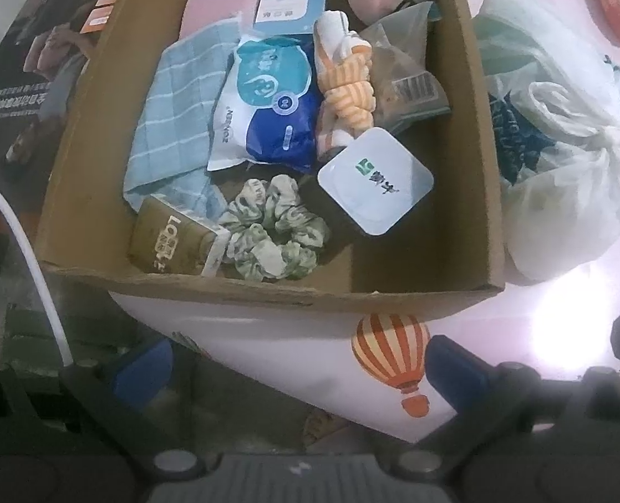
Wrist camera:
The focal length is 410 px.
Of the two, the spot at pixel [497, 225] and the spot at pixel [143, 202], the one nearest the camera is the spot at pixel [497, 225].
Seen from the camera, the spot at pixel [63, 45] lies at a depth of 51.0 centimetres.
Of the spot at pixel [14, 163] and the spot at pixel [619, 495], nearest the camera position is the spot at pixel [619, 495].
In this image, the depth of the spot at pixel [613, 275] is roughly 29.0 centimetres.
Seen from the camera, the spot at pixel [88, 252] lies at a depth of 28.2 centimetres.
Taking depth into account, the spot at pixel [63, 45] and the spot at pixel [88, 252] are 45.0 centimetres apart.
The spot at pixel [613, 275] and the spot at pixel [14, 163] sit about 70.4 centimetres from each other.
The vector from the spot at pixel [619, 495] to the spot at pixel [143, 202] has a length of 33.5 centimetres.
